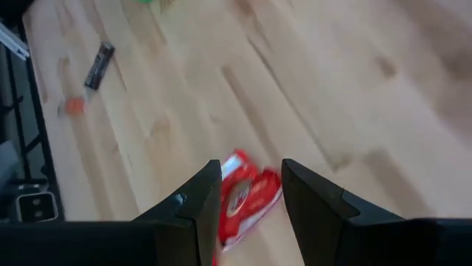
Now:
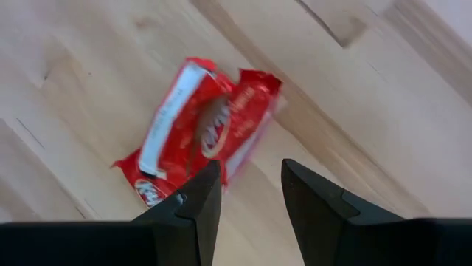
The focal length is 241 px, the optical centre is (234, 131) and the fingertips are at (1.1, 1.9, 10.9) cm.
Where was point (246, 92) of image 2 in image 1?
[263, 182]
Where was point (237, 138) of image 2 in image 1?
[249, 209]
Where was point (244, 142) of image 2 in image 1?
[254, 213]
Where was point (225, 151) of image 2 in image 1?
[240, 215]
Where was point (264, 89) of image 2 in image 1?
[274, 183]
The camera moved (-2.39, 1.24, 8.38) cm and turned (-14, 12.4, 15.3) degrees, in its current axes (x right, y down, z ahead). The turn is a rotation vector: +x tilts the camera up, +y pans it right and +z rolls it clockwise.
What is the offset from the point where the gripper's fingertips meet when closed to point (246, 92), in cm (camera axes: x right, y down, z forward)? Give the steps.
Match in image 1: (263, 182)
Lens distortion: small
Corrected for the turn = (263, 182) rotated by (14, -12.4, -15.3) degrees = (215, 120)
Parallax in x = 215 − 246 = -31 px
Pixels from centre = 215 − 234 = -19 px
Depth = (focal length × move right − pixels from centre × move ahead) / parallax = (241 × (-2.39) − (-19) × 8.38) / (-31) = (-575.99 − (-159.22)) / (-31) = -416.77 / (-31) = 13.4 cm
Right of the camera = (x − centre x) × depth / focal length = (246 − 234) × 13.4 / 241 = 0.7 cm
Down from the camera = (y − centre y) × depth / focal length = (92 − 131) × 13.4 / 241 = -2.2 cm
From the fingertips = (right, down, depth) − fingertips = (0.7, -2.2, 13.4) − (1.1, 1.9, 10.9) = (-0.4, -4.1, 2.5) cm
Is that point where the fingertips would close? no
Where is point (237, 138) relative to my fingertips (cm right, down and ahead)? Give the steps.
Match in image 1: (249, 209)
Lens distortion: small
Corrected for the turn = (249, 209) rotated by (14, -12.4, -15.3) degrees = (209, 149)
Parallax in x = 209 − 237 = -28 px
Pixels from centre = 209 − 234 = -25 px
Depth = (focal length × move right − pixels from centre × move ahead) / parallax = (241 × (-2.39) − (-25) × 8.38) / (-28) = (-575.99 − (-209.5)) / (-28) = -366.49 / (-28) = 13.1 cm
Right of the camera = (x − centre x) × depth / focal length = (237 − 234) × 13.1 / 241 = 0.2 cm
Down from the camera = (y − centre y) × depth / focal length = (138 − 131) × 13.1 / 241 = 0.4 cm
From the fingertips = (right, down, depth) − fingertips = (0.2, 0.4, 13.1) − (1.1, 1.9, 10.9) = (-0.9, -1.5, 2.2) cm
Is that point where the fingertips would close? no
